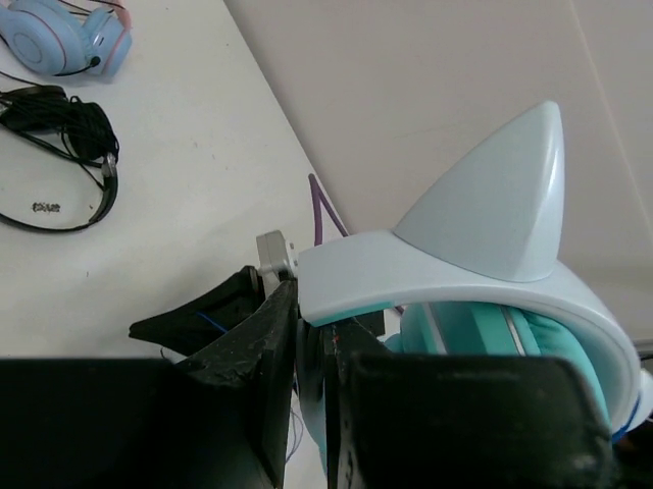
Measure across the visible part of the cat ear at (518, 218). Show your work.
Physical size ≈ 3.6 cm
Opposite edges: (465, 157), (554, 260)
Size in pixels = √((554 - 465)² + (260 - 157)²) = 136 px
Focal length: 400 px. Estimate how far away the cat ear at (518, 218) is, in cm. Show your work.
Depth = focal length · physical size / size in pixels = 400 · 3.6 / 136 = 10.6 cm
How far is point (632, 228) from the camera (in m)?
0.69
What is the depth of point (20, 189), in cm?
43.9
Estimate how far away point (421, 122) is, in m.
0.78
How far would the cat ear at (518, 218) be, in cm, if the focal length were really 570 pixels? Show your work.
Depth = focal length · physical size / size in pixels = 570 · 3.6 / 136 = 15.1 cm
